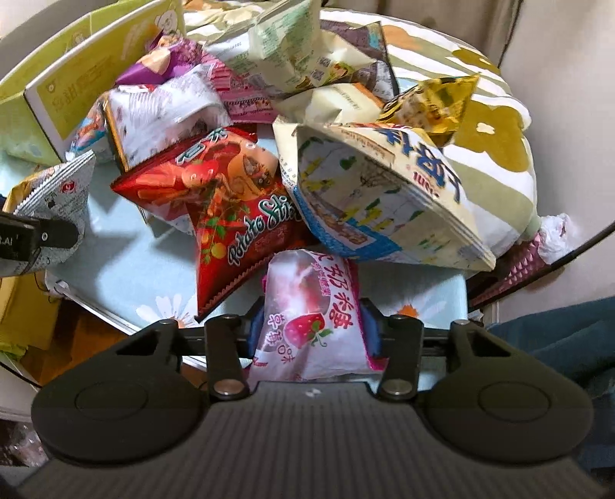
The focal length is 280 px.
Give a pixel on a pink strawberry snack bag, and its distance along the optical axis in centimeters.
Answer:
(308, 315), 10.7 centimeters

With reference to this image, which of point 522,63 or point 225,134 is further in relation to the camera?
point 522,63

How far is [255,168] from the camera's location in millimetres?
152

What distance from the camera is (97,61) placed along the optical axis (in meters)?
0.21

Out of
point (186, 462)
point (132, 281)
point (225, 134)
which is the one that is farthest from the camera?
point (132, 281)

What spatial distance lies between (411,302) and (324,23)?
299 millimetres

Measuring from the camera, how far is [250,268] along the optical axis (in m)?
0.15

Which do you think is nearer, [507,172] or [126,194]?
[126,194]

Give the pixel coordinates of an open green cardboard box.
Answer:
(77,77)

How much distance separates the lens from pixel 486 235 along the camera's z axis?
49.5 centimetres

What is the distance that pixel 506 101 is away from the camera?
23.30 inches

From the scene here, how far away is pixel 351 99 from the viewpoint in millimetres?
206

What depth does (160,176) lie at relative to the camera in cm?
14.3

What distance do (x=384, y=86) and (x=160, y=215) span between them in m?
0.26

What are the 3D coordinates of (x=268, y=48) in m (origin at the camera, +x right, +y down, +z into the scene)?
(-0.032, -0.144, 0.184)

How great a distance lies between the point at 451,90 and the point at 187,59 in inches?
10.78

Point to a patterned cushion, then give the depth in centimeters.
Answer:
(492, 134), 53.9 centimeters

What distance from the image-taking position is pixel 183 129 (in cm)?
17.7

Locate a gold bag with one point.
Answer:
[434,104]

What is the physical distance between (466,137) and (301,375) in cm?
62.2

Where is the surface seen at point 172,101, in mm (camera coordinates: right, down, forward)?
(-98, -95, 170)
